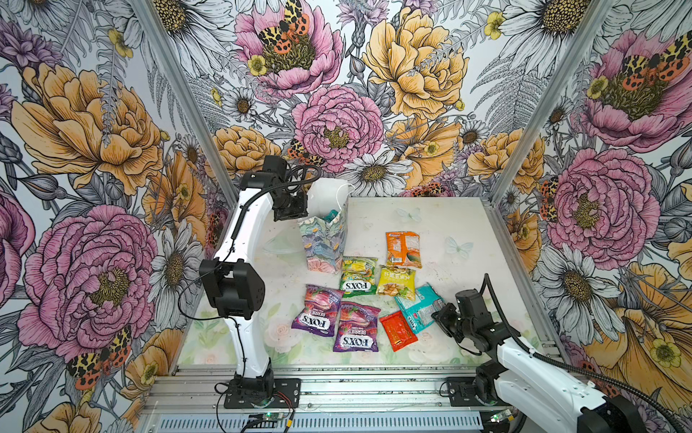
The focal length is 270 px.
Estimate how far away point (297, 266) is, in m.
1.014
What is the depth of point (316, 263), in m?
0.989
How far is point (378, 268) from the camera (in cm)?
101.3
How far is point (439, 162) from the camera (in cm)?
112.4
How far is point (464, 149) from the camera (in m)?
1.085
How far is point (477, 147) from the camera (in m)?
1.077
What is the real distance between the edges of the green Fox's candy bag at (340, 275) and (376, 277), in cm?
12.6
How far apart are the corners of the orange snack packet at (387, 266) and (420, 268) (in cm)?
12.2
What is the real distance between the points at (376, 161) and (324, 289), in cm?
55.0
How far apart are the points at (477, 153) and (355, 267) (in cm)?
67.0
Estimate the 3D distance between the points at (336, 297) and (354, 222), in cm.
36.3
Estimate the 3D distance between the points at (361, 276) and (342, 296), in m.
0.095
